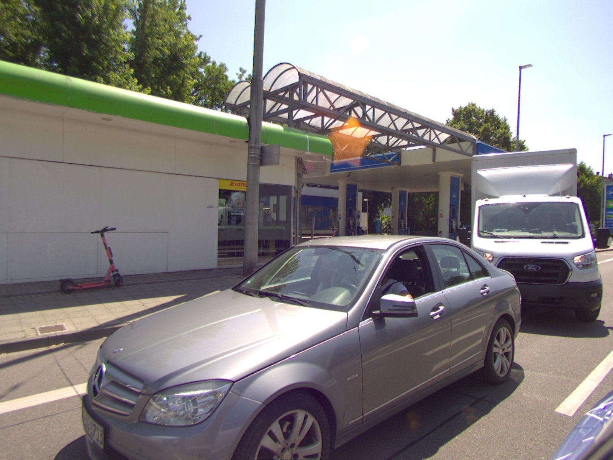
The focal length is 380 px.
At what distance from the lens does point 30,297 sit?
652 cm

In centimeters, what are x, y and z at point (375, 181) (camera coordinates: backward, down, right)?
(-3309, -400, 591)

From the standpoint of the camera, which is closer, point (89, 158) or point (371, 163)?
point (89, 158)

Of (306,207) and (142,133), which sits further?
(306,207)

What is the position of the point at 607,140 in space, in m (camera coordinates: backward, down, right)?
(-37.71, -8.30, 29.06)

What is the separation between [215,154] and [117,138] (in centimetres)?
248

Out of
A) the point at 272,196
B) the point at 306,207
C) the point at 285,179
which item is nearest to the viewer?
the point at 285,179

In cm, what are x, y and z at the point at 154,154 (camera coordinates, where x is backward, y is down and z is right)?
(-909, -176, -368)

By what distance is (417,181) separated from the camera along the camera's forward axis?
105 feet

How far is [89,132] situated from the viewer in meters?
8.11

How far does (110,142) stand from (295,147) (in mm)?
4659

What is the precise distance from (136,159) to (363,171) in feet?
63.4

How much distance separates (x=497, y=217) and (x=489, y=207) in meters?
0.60

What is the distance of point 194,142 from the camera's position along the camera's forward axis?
9.77 meters

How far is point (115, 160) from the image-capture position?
8.45 m

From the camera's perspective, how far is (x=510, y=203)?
771 cm

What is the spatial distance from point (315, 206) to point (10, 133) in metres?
30.6

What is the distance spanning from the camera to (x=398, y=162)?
884 inches

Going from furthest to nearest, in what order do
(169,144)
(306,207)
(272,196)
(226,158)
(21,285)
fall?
(306,207), (272,196), (226,158), (169,144), (21,285)

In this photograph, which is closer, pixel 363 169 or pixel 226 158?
pixel 226 158

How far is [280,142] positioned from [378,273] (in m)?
6.30

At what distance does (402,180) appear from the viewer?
3148cm

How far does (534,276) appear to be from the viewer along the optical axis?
20.3 feet
